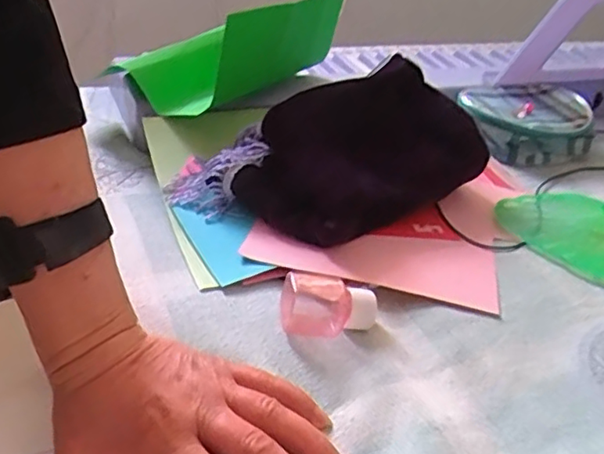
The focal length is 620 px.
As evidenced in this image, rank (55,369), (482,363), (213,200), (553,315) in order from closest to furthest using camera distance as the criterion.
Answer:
(55,369), (482,363), (553,315), (213,200)

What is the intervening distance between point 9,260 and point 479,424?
258 mm

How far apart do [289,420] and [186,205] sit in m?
0.222

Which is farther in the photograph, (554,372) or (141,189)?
(141,189)

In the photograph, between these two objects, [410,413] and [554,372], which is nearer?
[410,413]

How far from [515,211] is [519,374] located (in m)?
0.183

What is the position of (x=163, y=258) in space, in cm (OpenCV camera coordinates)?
(-9.6, 2.2, 43.4)

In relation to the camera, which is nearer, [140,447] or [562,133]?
[140,447]

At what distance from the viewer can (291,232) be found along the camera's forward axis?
0.440 meters

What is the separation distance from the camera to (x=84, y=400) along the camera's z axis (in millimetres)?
309

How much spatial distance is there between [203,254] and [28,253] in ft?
0.499

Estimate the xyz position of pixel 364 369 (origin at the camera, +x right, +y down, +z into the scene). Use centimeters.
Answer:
(3.6, 8.2, 35.6)

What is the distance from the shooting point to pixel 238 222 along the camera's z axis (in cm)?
46.0

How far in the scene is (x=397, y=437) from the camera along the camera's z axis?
12.59 inches

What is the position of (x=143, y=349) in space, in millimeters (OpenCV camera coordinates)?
(-84, 65, 332)

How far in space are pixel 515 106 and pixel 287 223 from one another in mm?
285

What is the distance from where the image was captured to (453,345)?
1.232 feet

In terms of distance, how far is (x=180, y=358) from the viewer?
0.332 meters

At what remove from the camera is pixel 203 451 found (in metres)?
0.288

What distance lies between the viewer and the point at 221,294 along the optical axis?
402mm

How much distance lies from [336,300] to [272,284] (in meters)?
0.044

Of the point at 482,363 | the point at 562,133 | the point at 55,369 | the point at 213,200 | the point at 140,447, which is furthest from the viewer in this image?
the point at 562,133

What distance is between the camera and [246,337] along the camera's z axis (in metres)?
0.376
